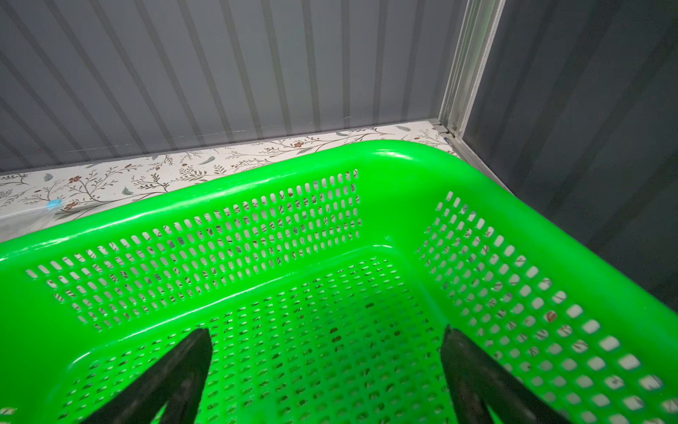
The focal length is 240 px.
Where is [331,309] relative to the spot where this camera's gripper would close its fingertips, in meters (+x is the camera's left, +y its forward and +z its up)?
(-0.005, 0.113, -0.034)

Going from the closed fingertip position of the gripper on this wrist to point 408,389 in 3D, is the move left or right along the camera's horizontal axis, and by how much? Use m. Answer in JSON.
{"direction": "right", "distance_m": 0.058}

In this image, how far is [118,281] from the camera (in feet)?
0.639

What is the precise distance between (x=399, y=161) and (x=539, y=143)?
22.5cm

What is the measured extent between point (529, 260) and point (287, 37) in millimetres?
392

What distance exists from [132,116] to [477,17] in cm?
57.8

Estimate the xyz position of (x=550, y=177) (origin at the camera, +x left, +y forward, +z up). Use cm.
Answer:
(-27.1, 28.7, 3.2)

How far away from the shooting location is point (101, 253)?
7.23 inches

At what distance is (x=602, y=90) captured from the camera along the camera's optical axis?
0.225 meters

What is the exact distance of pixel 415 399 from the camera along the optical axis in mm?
160

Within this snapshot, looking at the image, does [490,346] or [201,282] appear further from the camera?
[201,282]

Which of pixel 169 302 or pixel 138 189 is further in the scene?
pixel 138 189

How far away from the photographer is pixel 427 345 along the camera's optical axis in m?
0.181

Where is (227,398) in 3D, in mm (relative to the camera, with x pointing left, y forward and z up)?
(70, 170, -129)

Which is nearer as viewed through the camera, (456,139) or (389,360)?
(389,360)

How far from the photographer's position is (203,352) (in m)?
0.090

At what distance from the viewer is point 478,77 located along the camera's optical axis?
1.268 feet

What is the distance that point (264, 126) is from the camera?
450mm

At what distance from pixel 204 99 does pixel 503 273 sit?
463 mm

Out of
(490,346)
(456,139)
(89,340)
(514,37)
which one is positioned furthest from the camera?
(456,139)

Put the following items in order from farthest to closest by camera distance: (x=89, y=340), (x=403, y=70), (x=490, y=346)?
(x=403, y=70), (x=89, y=340), (x=490, y=346)

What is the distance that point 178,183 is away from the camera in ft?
1.169

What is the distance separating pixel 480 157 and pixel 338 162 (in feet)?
1.071

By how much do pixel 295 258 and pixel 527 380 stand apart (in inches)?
7.25

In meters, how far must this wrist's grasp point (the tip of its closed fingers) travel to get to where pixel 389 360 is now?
0.111

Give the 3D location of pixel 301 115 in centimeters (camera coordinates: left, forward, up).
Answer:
(4.6, 44.2, 15.7)

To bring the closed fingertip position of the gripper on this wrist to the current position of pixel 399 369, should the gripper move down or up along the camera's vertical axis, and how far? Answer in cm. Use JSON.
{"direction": "down", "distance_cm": 6.1}
